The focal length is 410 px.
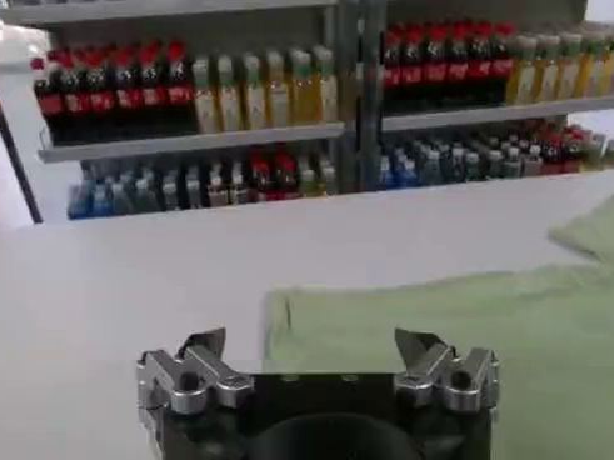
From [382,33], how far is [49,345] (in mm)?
1078

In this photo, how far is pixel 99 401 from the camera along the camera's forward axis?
279 millimetres

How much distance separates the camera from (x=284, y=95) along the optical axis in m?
1.21

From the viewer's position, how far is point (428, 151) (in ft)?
4.56

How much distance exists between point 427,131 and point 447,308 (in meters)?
1.28

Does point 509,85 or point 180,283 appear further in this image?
point 509,85

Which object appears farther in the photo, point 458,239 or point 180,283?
point 458,239

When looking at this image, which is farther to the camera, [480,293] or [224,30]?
[224,30]

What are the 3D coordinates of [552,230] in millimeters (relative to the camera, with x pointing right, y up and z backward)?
(278, -1, -480)

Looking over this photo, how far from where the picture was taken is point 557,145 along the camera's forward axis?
1.41 meters

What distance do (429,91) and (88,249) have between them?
3.737 feet

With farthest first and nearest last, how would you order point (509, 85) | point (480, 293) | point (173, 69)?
point (509, 85)
point (173, 69)
point (480, 293)

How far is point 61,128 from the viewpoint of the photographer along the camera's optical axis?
1.15 metres

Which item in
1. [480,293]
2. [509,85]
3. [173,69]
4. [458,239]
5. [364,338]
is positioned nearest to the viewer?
[364,338]

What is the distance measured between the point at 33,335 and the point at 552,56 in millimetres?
1511

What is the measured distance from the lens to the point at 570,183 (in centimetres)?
60.1

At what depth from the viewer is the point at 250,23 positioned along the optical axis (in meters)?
1.36

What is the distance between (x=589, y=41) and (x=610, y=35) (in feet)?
0.22

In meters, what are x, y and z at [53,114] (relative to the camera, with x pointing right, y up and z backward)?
(-0.711, 0.324, -1.118)

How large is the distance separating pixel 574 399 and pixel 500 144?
4.519 feet

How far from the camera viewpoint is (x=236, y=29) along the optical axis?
4.482ft

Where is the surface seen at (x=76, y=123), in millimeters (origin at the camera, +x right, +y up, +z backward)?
(-659, 306, -1148)

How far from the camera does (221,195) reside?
1276 mm
